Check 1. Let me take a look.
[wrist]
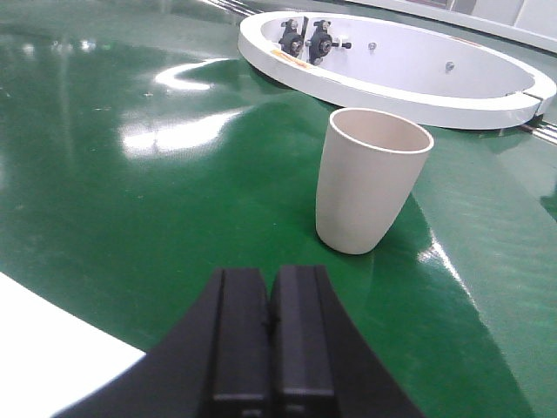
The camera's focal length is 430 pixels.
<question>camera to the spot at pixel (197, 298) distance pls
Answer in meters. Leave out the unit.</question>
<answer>0.099</answer>
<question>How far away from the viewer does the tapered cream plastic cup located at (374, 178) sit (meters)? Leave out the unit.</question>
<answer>0.298</answer>
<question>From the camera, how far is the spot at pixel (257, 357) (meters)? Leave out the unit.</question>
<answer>0.078</answer>
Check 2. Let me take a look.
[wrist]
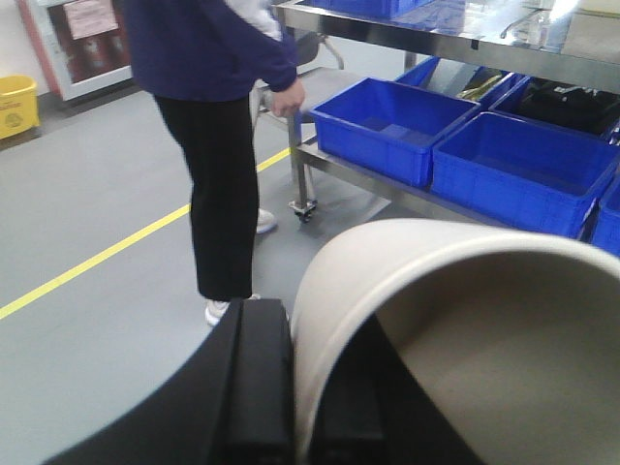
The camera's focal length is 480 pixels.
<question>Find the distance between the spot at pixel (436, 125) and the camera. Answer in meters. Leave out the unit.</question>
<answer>1.716</answer>
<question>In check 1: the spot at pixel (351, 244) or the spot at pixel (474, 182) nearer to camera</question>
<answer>spot at pixel (351, 244)</answer>
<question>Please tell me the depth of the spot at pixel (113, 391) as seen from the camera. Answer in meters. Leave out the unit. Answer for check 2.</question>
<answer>1.450</answer>
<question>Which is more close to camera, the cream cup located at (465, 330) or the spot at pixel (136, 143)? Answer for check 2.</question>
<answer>cream cup located at (465, 330)</answer>
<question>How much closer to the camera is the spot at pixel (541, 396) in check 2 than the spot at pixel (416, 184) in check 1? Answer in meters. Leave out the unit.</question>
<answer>0.360</answer>
